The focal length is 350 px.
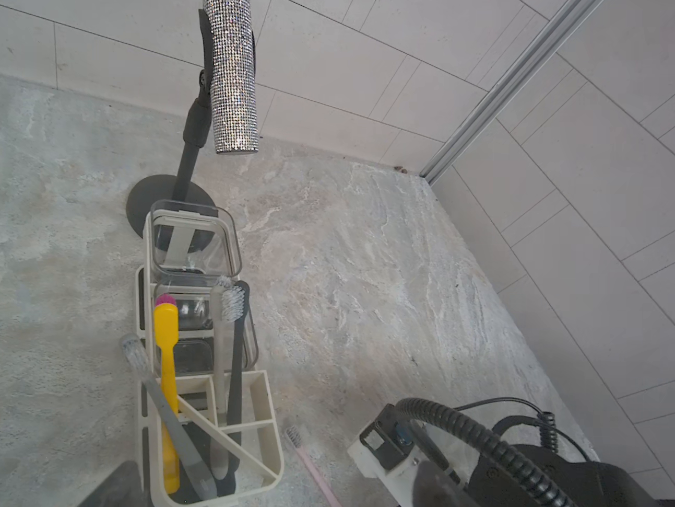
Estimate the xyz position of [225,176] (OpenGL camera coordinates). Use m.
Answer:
(-0.171, 0.107, -0.510)

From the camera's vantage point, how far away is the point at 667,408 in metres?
0.59

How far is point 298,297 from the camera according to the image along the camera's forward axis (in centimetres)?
45.1

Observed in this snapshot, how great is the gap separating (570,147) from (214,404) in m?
0.74

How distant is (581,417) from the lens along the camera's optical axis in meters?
0.67

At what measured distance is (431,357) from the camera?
523 mm

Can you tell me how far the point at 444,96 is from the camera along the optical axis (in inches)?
29.99

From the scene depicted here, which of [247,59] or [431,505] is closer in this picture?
[431,505]

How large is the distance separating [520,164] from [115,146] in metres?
0.73

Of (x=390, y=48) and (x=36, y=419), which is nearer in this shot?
(x=36, y=419)

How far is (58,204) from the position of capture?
1.119 ft

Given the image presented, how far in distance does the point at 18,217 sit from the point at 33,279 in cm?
7.4

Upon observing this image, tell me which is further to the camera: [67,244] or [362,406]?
[362,406]

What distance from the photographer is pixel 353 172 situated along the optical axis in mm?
714

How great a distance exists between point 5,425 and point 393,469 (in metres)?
0.29

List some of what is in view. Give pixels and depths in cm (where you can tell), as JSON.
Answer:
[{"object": "narrow white rack", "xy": [273, 432]}, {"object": "toothbrush", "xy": [320, 481], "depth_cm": 33.3}]

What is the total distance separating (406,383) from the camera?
46.7cm

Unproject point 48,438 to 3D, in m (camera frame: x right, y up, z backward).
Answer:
(-0.222, -0.134, -0.231)
